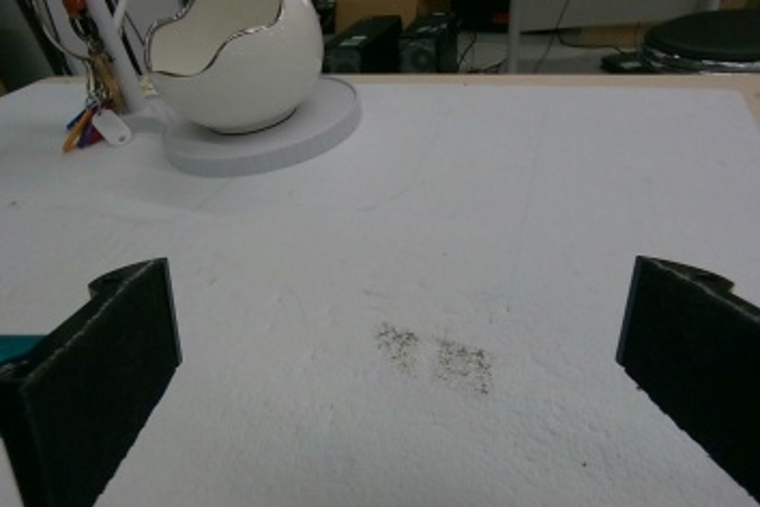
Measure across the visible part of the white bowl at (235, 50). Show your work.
Physical size ≈ 13.2 cm
Opposite edges: (147, 66), (320, 66)
Apparent size = 320 − 147 = 173 px
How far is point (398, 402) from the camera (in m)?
0.18
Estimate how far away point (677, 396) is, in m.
0.08
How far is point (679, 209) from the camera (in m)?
0.24
